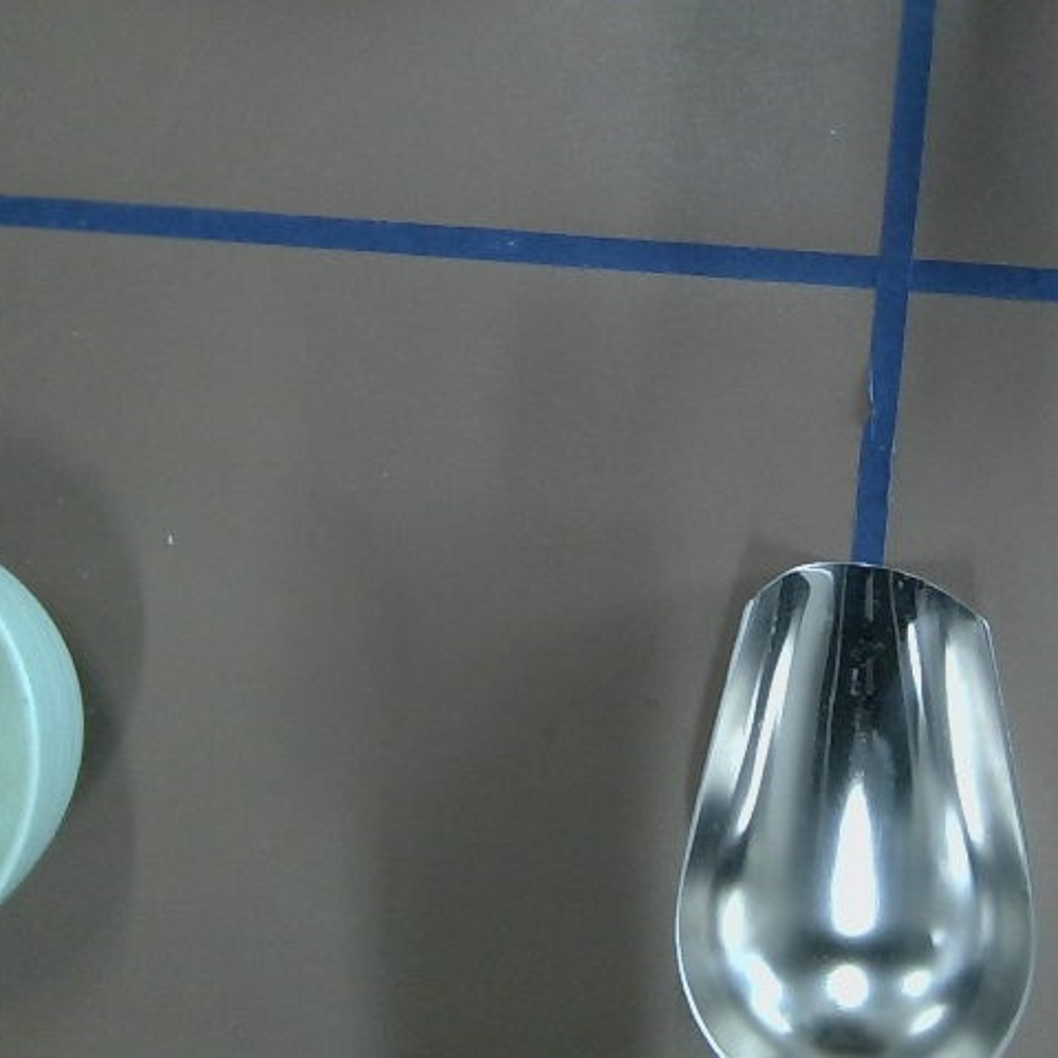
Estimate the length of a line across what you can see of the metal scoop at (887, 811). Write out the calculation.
Real size ≈ 9.2 cm
Edge pixels: (697, 811), (1017, 811)
Size in pixels = 1017 − 697 = 320 px
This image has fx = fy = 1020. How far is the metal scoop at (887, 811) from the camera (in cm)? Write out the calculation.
Depth = focal length × real size ÷ size in pixels = 1020 × 9.2 ÷ 320 = 29.3 cm
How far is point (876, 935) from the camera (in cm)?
28.5
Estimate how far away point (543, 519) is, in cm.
31.8
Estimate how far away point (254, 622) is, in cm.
32.3
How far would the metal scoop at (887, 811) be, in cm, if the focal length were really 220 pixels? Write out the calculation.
Depth = focal length × real size ÷ size in pixels = 220 × 9.2 ÷ 320 = 6.3 cm
